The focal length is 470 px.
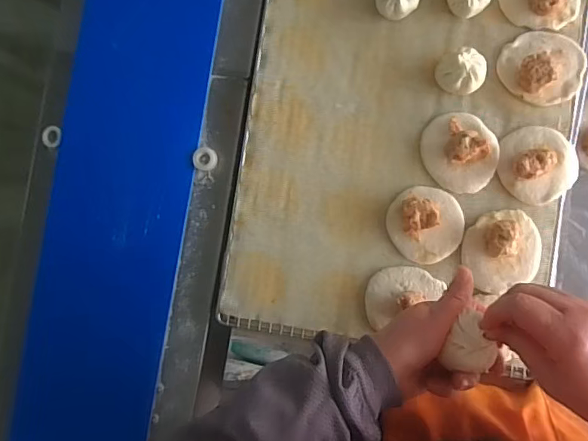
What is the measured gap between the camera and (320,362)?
37.3 centimetres

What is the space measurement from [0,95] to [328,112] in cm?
142.1

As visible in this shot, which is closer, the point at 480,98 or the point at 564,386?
the point at 564,386

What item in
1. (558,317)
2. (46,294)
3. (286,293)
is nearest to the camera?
(558,317)

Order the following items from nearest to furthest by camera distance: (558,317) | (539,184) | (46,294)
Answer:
(558,317)
(539,184)
(46,294)

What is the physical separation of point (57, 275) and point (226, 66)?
381 mm

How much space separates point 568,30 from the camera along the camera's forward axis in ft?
1.759

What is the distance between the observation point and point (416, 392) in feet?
1.313

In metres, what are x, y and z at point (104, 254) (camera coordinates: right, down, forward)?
(-0.291, 0.052, 0.750)

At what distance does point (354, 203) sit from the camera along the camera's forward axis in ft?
1.910

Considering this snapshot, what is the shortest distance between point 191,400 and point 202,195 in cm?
27.1

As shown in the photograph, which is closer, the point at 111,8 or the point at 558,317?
the point at 558,317

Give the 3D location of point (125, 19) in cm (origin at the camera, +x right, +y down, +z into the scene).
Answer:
(-25.4, -30.5, 73.5)

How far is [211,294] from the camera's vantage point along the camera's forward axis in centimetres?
64.2

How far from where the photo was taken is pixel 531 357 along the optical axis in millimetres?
340

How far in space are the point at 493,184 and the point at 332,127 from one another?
20.9 cm

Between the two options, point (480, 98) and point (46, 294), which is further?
point (46, 294)

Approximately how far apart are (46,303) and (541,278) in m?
0.659

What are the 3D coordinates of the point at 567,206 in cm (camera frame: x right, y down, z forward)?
(34.0, -1.7, 56.4)

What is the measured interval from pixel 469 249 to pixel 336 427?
290mm

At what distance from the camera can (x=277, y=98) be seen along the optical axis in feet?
2.003

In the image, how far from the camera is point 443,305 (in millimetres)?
389

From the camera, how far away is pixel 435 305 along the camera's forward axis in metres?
0.389
